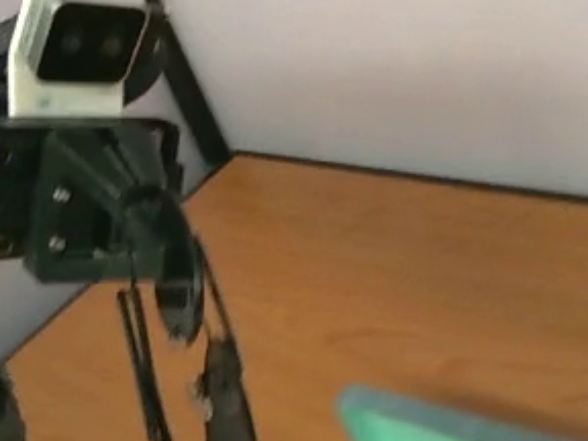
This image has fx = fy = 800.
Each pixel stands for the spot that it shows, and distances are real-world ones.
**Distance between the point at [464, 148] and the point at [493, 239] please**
It comes to 5.3in.

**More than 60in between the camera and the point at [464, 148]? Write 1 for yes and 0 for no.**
0

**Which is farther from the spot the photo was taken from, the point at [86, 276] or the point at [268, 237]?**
The point at [268, 237] is the more distant one.

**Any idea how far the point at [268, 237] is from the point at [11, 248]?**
It comes to 18.0in.

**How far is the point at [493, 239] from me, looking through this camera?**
26.4in.

